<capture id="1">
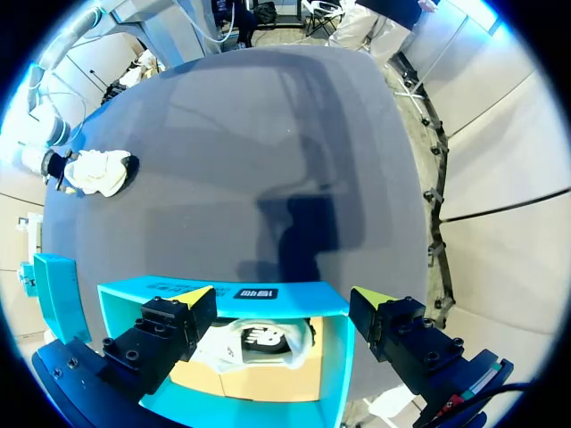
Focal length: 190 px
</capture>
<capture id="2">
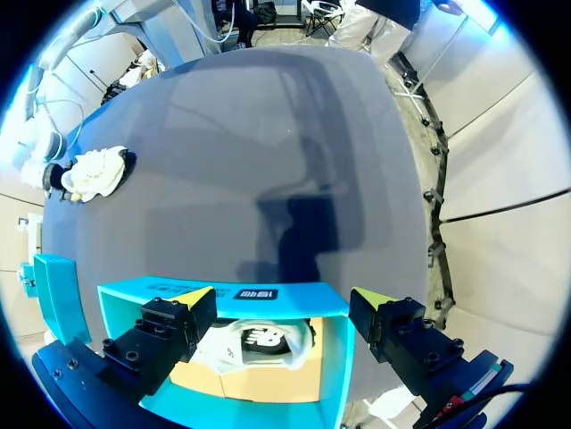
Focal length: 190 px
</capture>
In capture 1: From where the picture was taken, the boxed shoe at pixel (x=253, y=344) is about 9 inches away.
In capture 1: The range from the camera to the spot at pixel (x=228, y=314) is 7 inches.
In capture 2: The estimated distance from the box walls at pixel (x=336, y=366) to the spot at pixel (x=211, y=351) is 7 inches.
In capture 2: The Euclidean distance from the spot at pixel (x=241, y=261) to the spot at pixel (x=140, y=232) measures 10 inches.
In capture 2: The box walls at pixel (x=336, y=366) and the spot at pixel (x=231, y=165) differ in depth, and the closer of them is the box walls at pixel (x=336, y=366).
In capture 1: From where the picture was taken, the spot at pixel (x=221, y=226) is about 13 inches away.
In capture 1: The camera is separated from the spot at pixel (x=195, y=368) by 11 inches.
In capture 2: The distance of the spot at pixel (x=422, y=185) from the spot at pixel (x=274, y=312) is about 57 inches.
